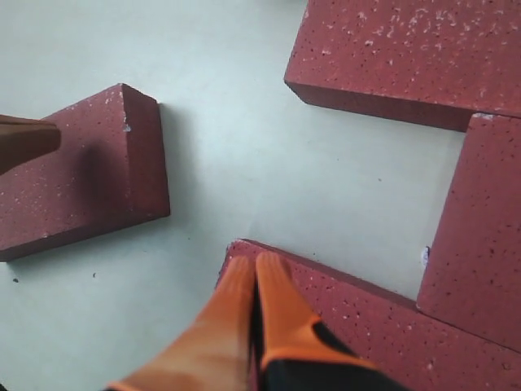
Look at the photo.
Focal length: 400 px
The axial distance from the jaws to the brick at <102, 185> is 8.5 inches.
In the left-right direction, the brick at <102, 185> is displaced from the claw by 5.1 inches to the left.
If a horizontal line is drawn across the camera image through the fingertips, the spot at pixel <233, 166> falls above it.
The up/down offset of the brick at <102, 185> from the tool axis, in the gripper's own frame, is 2.1 inches down.
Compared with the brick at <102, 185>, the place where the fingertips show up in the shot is lower.
